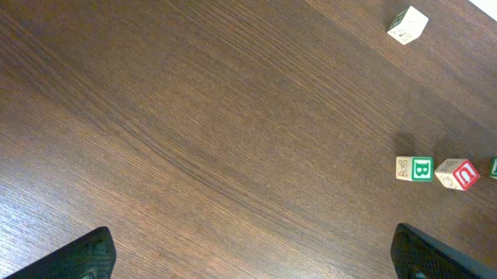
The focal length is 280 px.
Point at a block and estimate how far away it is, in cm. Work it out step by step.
Pixel: (406, 28)
Edges: (396, 16), (420, 34)
Size in pixels = sqrt((420 - 396)**2 + (34 - 16)**2) = 30 px
Real size ~ 3.8 cm
Distance = focal length * real size / size in pixels = 280 * 3.8 / 30 = 35.5 cm
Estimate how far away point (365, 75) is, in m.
0.376
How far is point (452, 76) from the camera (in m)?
0.396
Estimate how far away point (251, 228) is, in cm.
34.7
